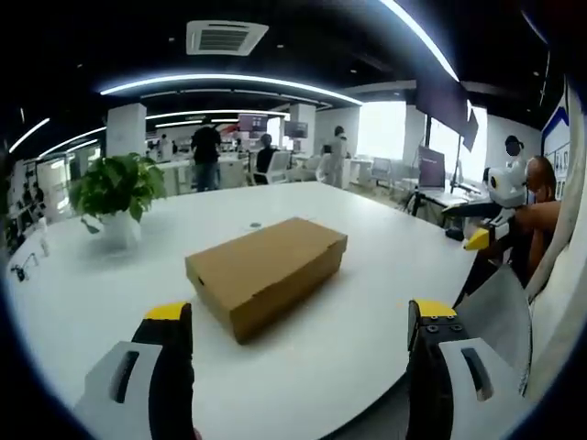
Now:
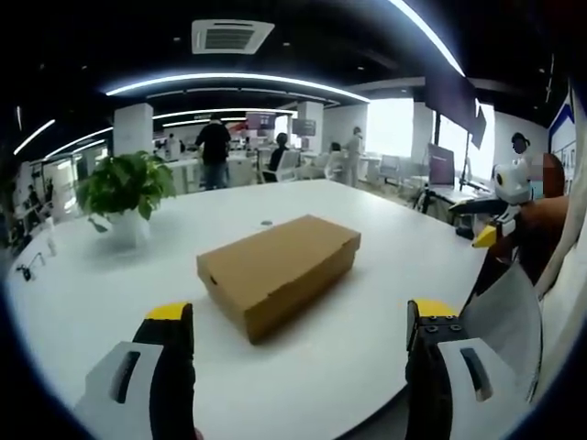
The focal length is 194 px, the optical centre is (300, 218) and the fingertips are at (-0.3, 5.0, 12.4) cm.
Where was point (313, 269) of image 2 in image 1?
[298, 270]
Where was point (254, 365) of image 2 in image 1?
[243, 364]
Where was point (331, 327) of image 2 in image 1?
[318, 328]
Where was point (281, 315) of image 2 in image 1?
[267, 316]
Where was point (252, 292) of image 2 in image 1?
[238, 293]
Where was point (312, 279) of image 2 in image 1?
[297, 280]
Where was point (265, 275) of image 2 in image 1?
[251, 276]
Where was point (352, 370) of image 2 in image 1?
[340, 371]
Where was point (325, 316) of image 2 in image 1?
[312, 317]
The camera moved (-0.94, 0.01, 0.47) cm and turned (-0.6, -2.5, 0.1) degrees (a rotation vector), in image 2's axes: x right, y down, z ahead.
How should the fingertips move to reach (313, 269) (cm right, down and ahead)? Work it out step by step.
Match in image 1: (298, 270)
Lens distortion: small
Corrected for the turn = (298, 270) rotated by (0.6, 2.5, -0.1) degrees = (307, 268)
Disparity in x = 307 - 313 = -6 px, too small to triangulate
Depth by eye ~ 29.6 cm
Right of the camera = (x - centre x) * depth / focal length = (313 - 300) * 29.6 / 194 = 2.0 cm
Down from the camera = (y - centre y) * depth / focal length = (269 - 218) * 29.6 / 194 = 7.8 cm
Offset = (right, down, depth) - fingertips = (2.0, 7.8, 29.6) - (-0.3, 5.0, 12.4) = (2.3, 2.8, 17.2) cm
Between the fingers? no
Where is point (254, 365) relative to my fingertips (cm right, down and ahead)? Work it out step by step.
Match in image 1: (243, 364)
Lens distortion: too large to triangulate
Depth by eye ~ 21.0 cm
Right of the camera ~ -6.5 cm
Down from the camera ~ 20.7 cm
Offset = (right, down, depth) - fingertips = (-6.5, 20.7, 21.0) - (-0.3, 5.0, 12.4) = (-6.2, 15.7, 8.6) cm
Between the fingers? no
